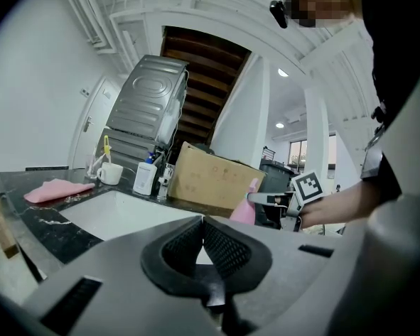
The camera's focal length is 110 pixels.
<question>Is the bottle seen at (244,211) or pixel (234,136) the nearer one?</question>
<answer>the bottle seen at (244,211)</answer>
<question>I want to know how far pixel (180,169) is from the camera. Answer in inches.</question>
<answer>22.2 inches</answer>
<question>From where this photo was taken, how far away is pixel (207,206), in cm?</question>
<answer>58.3 centimetres</answer>
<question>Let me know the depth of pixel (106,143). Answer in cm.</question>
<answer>27.4 centimetres</answer>
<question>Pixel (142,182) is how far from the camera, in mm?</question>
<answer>433 millimetres</answer>
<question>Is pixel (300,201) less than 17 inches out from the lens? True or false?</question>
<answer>true</answer>
